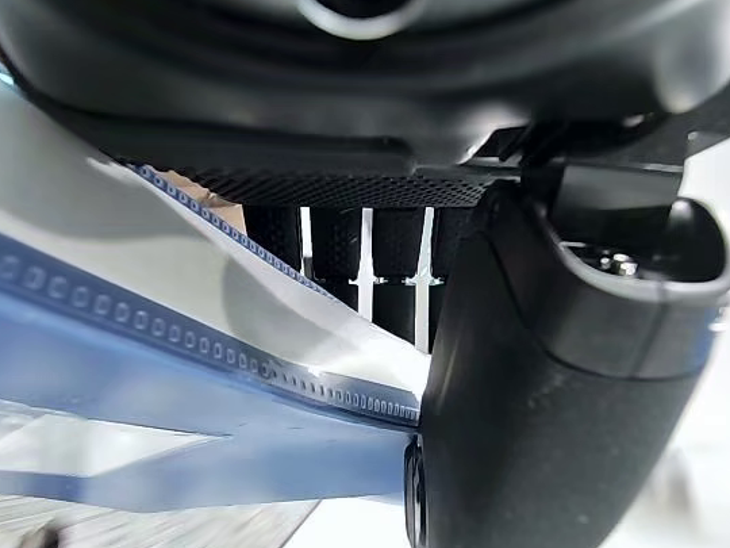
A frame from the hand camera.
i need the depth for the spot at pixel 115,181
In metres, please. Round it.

0.07 m

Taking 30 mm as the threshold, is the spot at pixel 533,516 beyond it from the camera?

yes

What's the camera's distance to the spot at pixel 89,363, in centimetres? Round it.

7 cm

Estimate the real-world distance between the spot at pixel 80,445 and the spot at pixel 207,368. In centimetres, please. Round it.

6 cm

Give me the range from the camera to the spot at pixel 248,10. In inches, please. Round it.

2 in

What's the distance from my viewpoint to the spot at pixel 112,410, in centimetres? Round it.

8 cm

